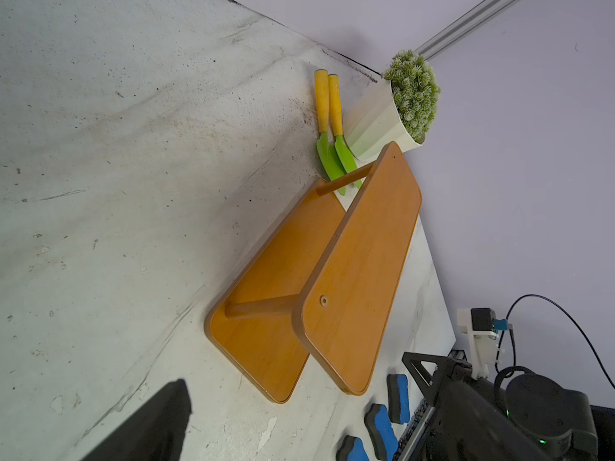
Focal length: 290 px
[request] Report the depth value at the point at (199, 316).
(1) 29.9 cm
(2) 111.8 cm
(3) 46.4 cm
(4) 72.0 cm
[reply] (1) 29.9 cm
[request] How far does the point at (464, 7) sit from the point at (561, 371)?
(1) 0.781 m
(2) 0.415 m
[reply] (1) 0.781 m
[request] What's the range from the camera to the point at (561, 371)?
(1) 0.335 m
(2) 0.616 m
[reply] (2) 0.616 m
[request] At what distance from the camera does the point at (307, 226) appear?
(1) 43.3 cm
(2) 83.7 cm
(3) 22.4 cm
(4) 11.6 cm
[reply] (1) 43.3 cm
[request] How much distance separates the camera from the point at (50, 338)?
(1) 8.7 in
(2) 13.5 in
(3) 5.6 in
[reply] (1) 8.7 in
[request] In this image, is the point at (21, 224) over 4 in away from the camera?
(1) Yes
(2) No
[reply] (1) Yes
